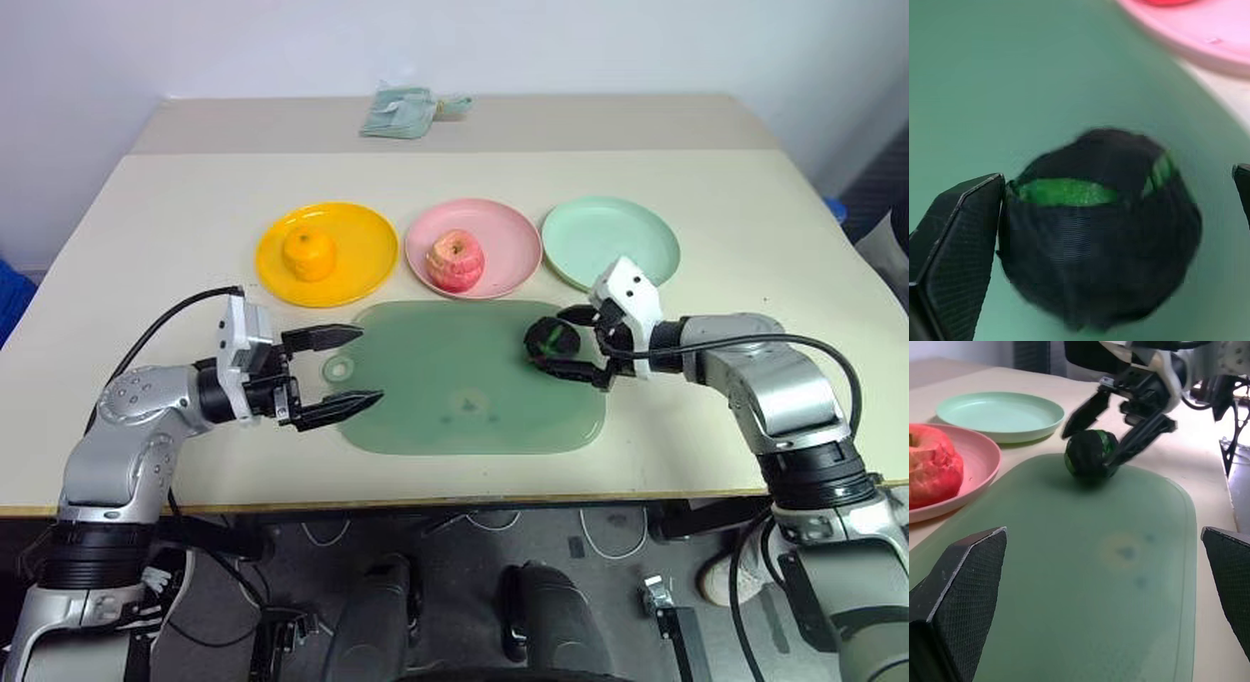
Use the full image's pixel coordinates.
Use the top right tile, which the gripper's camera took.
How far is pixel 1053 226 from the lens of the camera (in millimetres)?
78

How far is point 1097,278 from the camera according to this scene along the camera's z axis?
0.077m

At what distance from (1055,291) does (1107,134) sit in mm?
49

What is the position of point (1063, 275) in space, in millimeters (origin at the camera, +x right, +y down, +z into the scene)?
(-4, 24, 76)

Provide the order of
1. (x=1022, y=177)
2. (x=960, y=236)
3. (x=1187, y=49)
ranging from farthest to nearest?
(x=1187, y=49), (x=1022, y=177), (x=960, y=236)

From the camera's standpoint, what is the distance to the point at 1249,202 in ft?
0.303

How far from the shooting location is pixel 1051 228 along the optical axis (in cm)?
7.8

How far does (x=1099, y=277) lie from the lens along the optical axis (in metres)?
0.077

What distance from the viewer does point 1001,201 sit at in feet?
0.316

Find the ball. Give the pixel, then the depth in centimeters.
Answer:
[1099, 250], 7.7 centimeters

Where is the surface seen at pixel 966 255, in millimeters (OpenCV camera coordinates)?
(-25, 18, 73)

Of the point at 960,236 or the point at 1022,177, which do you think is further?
the point at 1022,177

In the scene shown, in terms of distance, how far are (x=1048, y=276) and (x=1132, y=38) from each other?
0.153 metres

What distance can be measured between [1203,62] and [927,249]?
0.169 m

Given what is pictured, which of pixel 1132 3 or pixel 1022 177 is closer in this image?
pixel 1022 177

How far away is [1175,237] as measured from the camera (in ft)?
0.288

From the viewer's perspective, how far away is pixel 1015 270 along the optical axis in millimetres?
81

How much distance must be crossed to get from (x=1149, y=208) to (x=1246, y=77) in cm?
13.3
